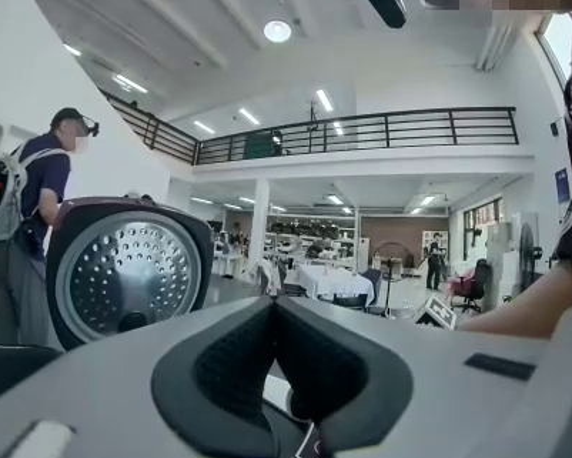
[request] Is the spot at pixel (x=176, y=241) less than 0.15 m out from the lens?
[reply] No
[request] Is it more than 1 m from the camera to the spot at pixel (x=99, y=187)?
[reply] Yes
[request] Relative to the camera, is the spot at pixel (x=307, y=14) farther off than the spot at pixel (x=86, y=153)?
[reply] Yes
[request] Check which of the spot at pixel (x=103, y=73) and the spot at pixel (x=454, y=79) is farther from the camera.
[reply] The spot at pixel (x=103, y=73)
